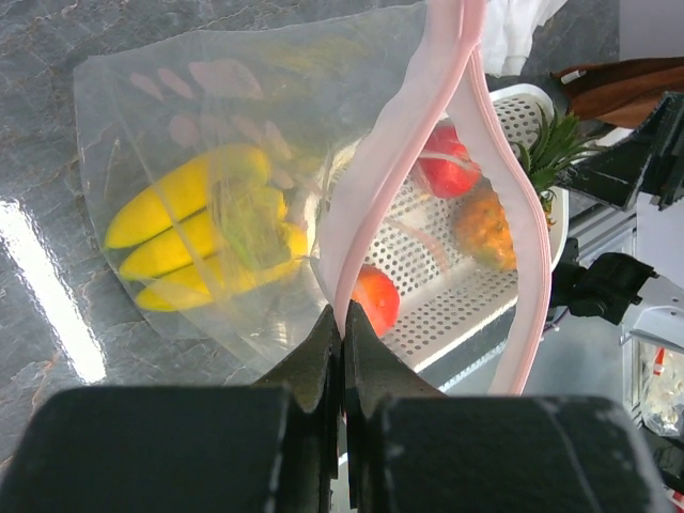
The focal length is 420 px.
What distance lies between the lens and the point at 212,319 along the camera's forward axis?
1.270 feet

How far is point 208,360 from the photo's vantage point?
405mm

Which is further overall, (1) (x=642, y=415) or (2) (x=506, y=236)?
(1) (x=642, y=415)

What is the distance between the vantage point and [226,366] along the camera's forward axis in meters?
0.416

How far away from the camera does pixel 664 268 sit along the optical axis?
79.5cm

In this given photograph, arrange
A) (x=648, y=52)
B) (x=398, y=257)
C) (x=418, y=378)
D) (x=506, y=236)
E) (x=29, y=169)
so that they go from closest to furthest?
(x=418, y=378)
(x=29, y=169)
(x=506, y=236)
(x=398, y=257)
(x=648, y=52)

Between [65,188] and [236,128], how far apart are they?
0.140 metres

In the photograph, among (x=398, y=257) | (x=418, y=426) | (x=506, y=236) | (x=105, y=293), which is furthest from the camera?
(x=398, y=257)

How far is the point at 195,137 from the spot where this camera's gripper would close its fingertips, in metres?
0.271

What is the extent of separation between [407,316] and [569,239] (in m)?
0.353

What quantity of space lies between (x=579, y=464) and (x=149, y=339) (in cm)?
39.8

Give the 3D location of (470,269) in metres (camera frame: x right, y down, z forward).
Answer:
(0.160, 0.015, 0.546)

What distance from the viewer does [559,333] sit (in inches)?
28.77

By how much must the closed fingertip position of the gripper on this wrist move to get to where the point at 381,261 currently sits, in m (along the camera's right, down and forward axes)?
(0.040, -0.015, 0.339)

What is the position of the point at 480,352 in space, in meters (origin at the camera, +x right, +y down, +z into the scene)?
(0.196, 0.140, 0.620)

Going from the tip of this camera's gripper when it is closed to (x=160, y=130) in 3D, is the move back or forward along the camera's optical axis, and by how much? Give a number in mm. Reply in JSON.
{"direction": "forward", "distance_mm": 197}

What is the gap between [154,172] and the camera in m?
0.348

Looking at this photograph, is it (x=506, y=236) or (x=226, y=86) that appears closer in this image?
(x=226, y=86)

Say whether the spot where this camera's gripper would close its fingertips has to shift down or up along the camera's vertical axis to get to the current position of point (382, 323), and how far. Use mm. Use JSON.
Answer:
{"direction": "down", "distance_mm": 45}

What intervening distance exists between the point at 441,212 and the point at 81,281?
0.379m

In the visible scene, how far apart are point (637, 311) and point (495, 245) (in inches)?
8.43

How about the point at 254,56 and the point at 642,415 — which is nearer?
the point at 254,56

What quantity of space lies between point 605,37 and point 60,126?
74.5cm

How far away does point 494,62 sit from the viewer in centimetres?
49.7

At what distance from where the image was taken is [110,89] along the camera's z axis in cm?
32.3

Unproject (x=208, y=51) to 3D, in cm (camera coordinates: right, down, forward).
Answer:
(-11.9, -17.6, 35.5)

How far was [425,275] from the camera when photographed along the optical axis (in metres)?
0.527
